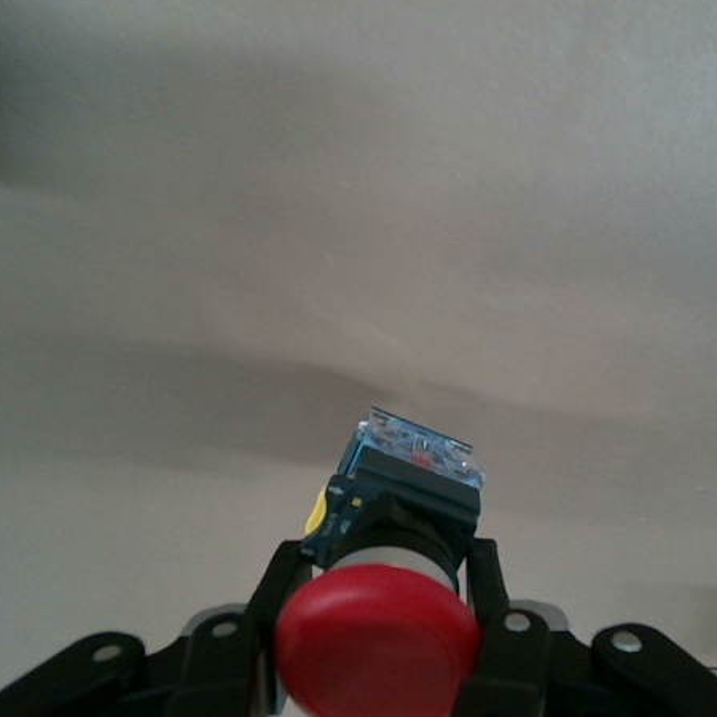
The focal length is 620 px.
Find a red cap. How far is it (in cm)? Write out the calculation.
Pixel: (375, 641)
Edge pixels: (274, 640), (480, 640)
Span in the image = 480 − 274 = 206 px
Actual span ≈ 3.8 cm
Distance = focal length × actual span ÷ span in the image = 620 × 3.8 ÷ 206 = 11.4 cm
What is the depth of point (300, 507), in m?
0.23
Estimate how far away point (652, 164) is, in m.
0.19
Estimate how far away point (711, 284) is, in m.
0.21
